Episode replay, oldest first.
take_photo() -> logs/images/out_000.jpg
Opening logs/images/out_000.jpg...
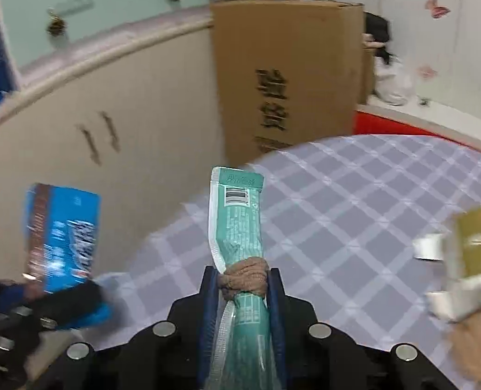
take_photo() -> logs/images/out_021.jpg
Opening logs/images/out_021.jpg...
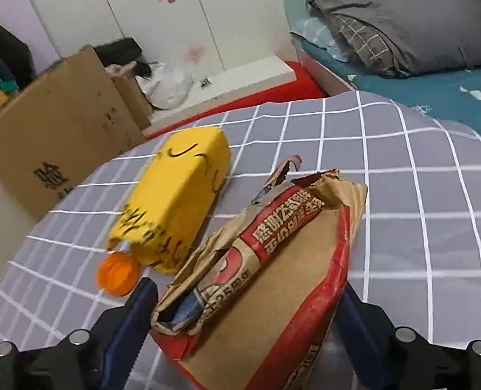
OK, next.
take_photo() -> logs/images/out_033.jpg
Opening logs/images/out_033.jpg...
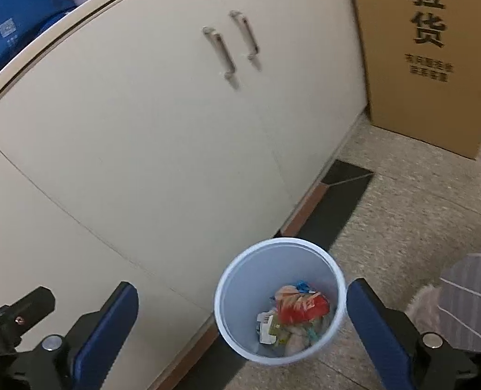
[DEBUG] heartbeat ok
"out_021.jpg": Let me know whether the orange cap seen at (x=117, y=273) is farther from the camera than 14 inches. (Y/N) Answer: N
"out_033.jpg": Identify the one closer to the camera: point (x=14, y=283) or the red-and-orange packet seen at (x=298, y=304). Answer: point (x=14, y=283)
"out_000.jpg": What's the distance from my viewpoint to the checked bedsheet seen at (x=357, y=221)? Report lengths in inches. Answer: ~8.3 inches
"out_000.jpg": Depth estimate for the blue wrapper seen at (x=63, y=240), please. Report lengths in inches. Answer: ~5.7 inches
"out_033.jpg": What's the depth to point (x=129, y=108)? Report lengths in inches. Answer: ~14.8 inches
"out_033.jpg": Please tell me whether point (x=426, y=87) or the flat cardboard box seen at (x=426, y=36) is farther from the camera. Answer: point (x=426, y=87)
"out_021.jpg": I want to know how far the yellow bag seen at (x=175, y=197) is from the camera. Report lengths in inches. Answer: ~5.9 inches
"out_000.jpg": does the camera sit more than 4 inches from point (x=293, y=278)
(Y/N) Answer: Y
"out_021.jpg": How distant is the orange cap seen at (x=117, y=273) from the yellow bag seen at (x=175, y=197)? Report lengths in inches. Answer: ~2.8 inches
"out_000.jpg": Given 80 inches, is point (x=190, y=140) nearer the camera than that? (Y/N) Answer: Y
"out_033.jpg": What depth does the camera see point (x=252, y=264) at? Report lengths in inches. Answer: ~23.3 inches
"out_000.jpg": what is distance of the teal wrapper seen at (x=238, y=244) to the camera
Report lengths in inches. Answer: ~5.3 inches
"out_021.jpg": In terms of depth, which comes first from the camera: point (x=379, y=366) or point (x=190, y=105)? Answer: point (x=379, y=366)
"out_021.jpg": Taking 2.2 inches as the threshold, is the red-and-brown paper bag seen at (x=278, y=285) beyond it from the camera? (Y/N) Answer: Y
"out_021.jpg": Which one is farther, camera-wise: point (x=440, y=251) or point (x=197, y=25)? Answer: point (x=197, y=25)
